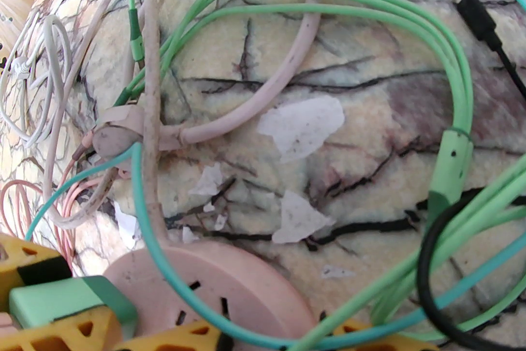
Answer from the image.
left-right and up-down from the tool axis to the pink socket at (226, 276) (centimetres; positive means right and down): -1.9, -0.3
the pink socket at (226, 276) depth along approach from the gripper tips (centimetres): 0.9
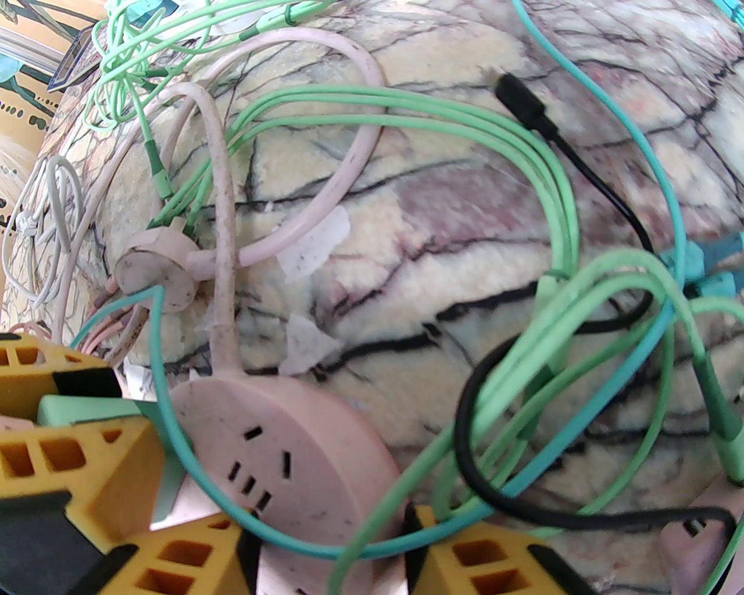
left-right and up-down from the tool axis to the pink socket at (285, 447) (centimetres; use signs: + is right and down): -1.4, -1.2
the pink socket at (285, 447) depth along approach from the gripper tips (centimetres): 0.6
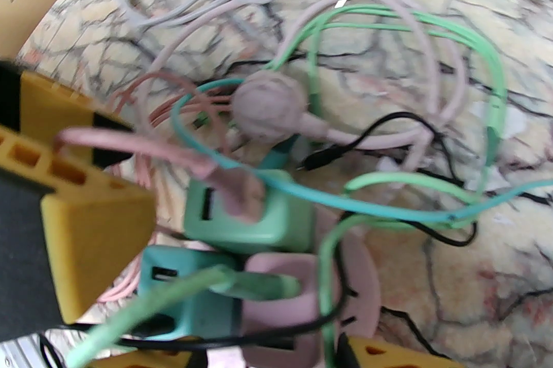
left-right and up-down from the tool axis to the plug at (285, 226) (centimetres; positive means right and down): 0.1, -1.4
the plug at (285, 226) depth along approach from the gripper tips (centimetres): 2.8
